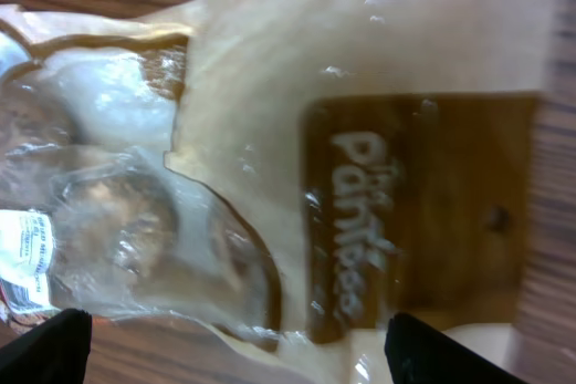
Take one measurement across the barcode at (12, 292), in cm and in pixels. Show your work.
Real span: about 1.9 cm
Opposite edges: (0, 279), (31, 312)
Span in the image = sqrt((31 - 0)^2 + (312 - 279)^2) = 45 px
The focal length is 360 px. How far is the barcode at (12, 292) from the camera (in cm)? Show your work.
Depth = focal length * real span / span in the image = 360 * 1.9 / 45 = 15.2 cm
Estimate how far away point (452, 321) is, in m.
0.117
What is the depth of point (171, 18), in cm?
12.4
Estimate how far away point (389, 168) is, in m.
0.111
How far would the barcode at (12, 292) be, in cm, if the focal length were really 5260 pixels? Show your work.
Depth = focal length * real span / span in the image = 5260 * 1.9 / 45 = 222.1 cm
